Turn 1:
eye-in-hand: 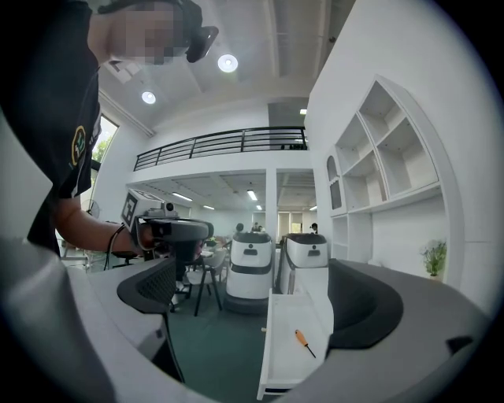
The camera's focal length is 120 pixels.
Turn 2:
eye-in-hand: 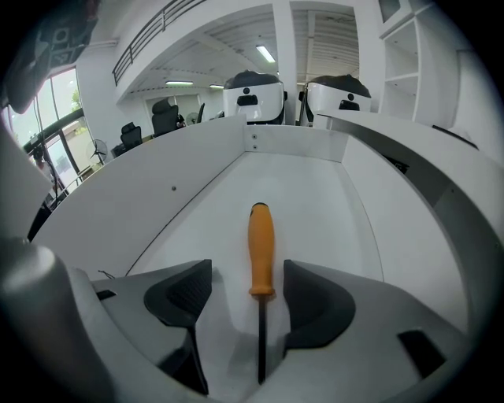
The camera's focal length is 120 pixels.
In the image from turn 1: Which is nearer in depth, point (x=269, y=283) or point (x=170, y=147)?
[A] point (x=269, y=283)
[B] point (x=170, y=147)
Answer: [A]
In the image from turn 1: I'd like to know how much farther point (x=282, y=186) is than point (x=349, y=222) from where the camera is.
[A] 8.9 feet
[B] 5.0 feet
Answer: [A]
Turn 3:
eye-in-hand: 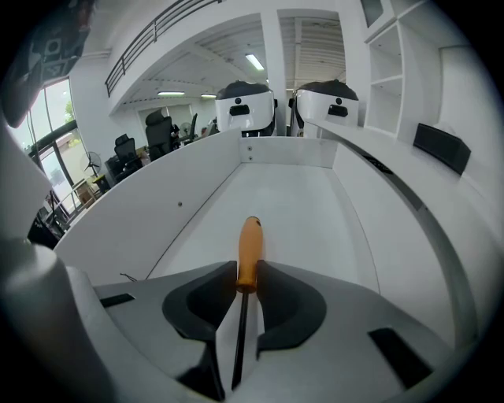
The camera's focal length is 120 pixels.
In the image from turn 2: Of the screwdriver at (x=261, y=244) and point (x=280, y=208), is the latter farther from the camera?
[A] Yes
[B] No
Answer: [A]
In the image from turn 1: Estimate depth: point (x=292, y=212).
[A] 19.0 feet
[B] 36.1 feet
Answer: [A]
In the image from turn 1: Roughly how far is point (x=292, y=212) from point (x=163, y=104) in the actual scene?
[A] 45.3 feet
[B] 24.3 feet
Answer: [B]
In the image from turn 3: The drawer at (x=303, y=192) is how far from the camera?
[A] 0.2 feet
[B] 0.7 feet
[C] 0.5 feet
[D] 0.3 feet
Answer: [B]
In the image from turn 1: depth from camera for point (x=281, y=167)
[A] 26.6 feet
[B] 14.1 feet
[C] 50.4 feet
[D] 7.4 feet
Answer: [D]
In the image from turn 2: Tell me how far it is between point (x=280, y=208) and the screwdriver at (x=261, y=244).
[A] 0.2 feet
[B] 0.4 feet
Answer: [A]
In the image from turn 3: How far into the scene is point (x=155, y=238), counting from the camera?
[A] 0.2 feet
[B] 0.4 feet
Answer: [B]
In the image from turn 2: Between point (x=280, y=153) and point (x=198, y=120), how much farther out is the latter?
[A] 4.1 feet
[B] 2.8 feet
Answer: [A]
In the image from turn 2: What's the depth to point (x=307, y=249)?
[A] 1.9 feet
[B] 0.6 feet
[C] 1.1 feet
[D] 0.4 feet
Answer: [D]
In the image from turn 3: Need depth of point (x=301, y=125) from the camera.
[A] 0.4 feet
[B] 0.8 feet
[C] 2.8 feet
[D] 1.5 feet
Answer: [C]
